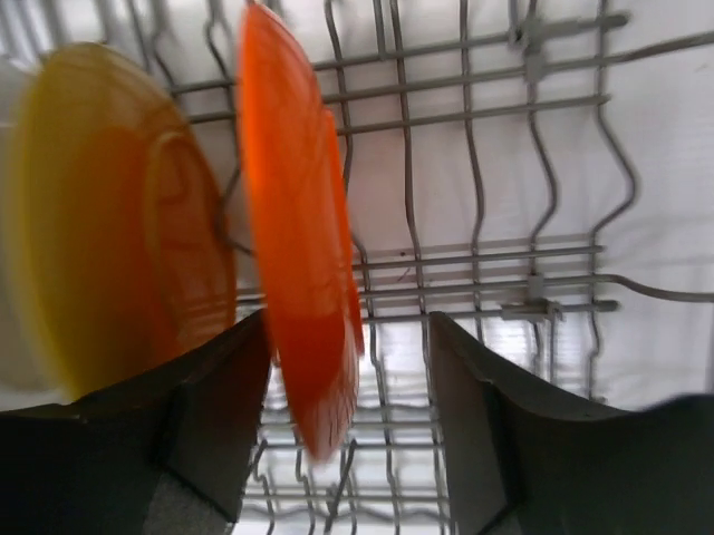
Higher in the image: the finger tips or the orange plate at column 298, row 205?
the orange plate at column 298, row 205
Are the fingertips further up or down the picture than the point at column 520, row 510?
up
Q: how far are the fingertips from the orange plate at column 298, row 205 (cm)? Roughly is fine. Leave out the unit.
6
